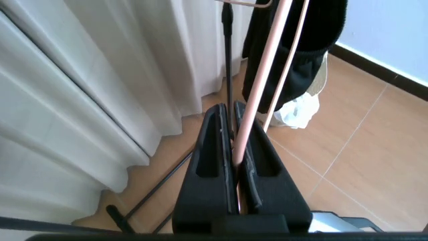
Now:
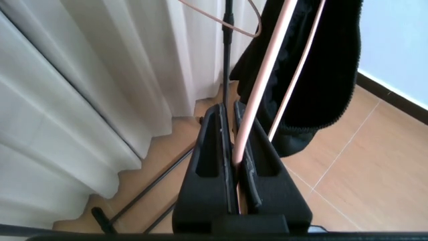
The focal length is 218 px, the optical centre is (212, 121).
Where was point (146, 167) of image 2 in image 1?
[156, 164]
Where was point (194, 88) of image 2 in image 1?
[199, 83]
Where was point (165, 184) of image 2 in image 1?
[175, 179]
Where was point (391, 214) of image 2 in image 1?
[404, 198]
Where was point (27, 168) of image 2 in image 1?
[42, 166]
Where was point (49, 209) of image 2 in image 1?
[64, 206]
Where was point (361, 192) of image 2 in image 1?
[372, 178]
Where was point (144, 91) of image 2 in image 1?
[149, 87]
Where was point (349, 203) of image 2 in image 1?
[360, 189]
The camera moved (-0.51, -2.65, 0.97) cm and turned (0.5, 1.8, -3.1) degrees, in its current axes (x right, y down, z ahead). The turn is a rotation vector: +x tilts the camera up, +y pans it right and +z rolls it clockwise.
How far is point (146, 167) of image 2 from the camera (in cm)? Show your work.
Same point in image 1: (156, 164)
Lens distortion: small
With the camera's turn undone = (156, 164) rotated by (-0.5, -1.8, 3.1) degrees = (146, 163)
Disparity in y = 163 − 167 = -4 px, too small to triangulate
Depth by eye ≈ 124.9 cm
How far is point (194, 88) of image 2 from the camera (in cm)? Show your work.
Same point in image 1: (199, 83)
Lens distortion: small
With the camera's turn undone = (199, 83) rotated by (-0.5, -1.8, 3.1) degrees = (194, 84)
Disparity in y = 84 − 88 = -4 px, too small to triangulate
Depth by eye ≈ 122.2 cm
